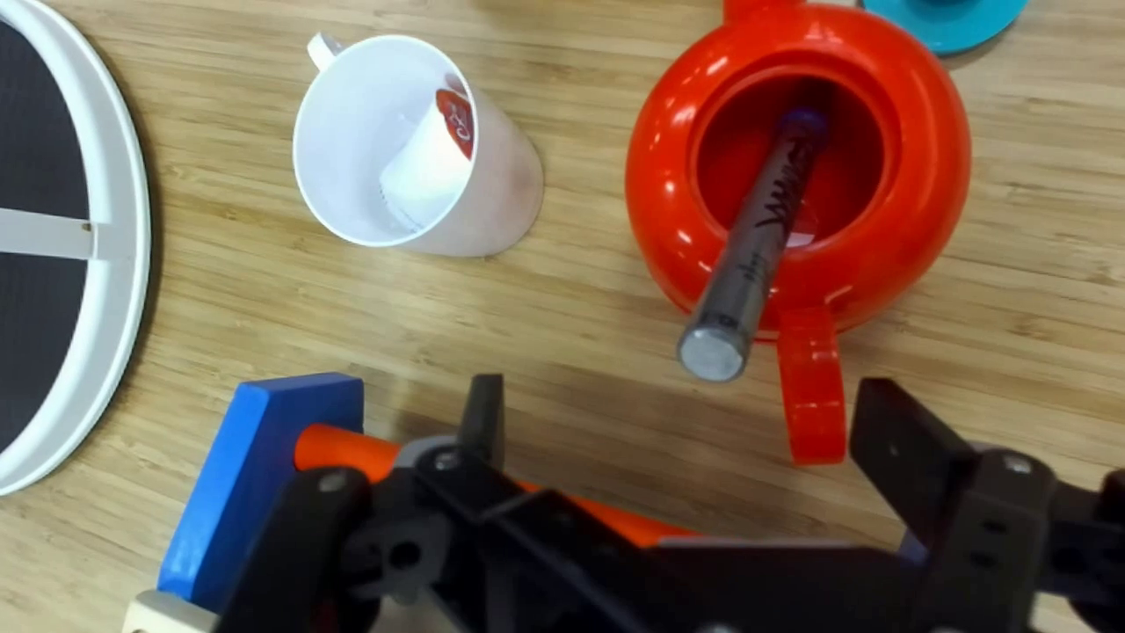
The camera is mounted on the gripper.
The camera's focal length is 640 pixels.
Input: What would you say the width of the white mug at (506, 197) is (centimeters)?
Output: 9.7 centimeters
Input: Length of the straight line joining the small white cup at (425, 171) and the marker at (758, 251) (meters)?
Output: 0.143 meters
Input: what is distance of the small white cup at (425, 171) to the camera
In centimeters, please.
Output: 24.9 centimeters
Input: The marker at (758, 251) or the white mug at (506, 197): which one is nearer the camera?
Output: the marker
